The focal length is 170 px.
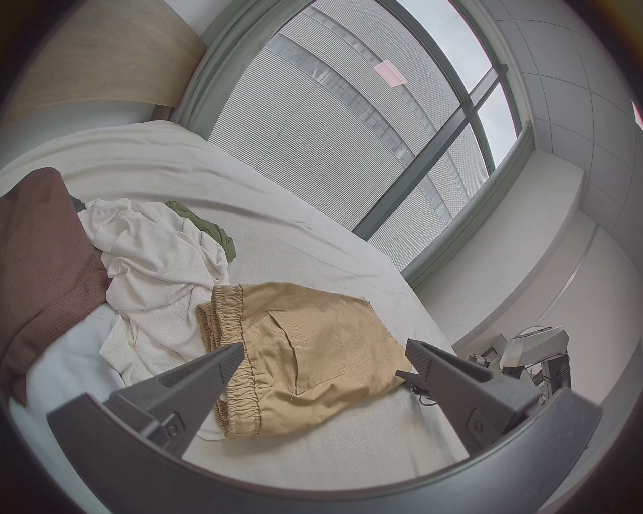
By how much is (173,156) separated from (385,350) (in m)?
0.859

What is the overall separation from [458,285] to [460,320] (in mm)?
374

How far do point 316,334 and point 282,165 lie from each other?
43.91 inches

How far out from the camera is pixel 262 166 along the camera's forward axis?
40.21 inches

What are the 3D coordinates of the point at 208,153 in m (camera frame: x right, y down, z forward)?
(-0.500, -0.458, 0.613)

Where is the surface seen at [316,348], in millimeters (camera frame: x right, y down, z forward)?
(-6, 128, 224)

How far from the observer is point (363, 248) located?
115.1 centimetres

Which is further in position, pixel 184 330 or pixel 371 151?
pixel 371 151

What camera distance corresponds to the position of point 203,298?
180 mm

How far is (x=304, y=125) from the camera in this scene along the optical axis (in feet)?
3.095

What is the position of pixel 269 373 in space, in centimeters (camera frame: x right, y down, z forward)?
(-5.4, 12.2, 15.6)

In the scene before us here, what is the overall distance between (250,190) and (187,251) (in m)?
0.503

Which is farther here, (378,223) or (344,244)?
(378,223)

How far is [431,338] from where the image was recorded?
696 millimetres

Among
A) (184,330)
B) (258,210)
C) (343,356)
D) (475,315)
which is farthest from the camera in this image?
(475,315)

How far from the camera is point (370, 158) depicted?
3.842 feet

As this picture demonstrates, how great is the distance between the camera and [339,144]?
106.1 cm

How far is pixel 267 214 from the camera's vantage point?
53.3 cm

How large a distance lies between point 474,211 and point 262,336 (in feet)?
6.938

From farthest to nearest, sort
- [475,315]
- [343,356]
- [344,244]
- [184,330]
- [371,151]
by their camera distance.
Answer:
1. [475,315]
2. [371,151]
3. [344,244]
4. [343,356]
5. [184,330]

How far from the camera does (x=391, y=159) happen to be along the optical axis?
3.960ft

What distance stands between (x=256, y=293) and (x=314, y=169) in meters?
1.135

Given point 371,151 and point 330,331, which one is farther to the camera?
point 371,151
